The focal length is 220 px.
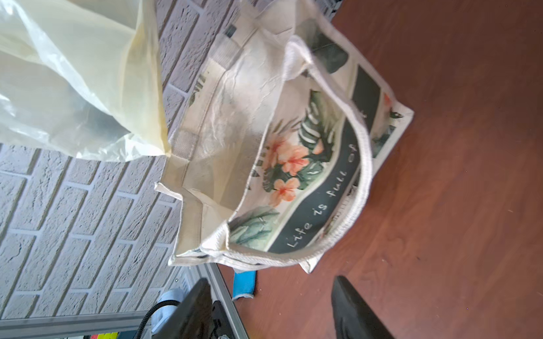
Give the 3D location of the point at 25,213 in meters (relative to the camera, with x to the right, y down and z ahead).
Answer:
(-0.486, 0.082, 0.438)

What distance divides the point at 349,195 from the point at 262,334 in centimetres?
30.0

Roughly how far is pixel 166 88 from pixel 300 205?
39.2 centimetres

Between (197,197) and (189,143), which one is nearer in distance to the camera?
(197,197)

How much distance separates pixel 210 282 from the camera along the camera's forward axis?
0.556 meters

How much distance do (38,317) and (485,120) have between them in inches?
37.61

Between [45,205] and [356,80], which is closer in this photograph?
[356,80]

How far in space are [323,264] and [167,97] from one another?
0.444 m

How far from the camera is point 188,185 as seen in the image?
30.6cm

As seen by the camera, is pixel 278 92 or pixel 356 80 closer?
pixel 278 92

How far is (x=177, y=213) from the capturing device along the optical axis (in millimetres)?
616

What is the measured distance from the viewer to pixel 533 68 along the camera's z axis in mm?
259

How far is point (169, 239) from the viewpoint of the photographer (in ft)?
2.091

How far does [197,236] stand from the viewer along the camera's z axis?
229 mm

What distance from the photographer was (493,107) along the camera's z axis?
27.4 centimetres

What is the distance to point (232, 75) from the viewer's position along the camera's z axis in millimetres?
332

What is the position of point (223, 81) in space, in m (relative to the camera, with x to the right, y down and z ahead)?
(-0.074, -0.126, 0.337)

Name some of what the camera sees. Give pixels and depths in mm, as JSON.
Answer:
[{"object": "tote", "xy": [276, 142], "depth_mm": 190}]
